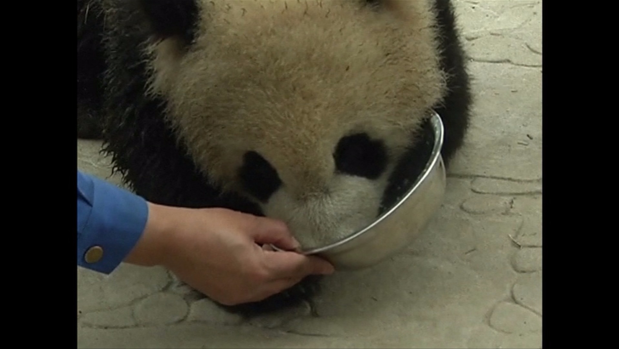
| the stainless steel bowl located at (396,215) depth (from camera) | 1099 millimeters |
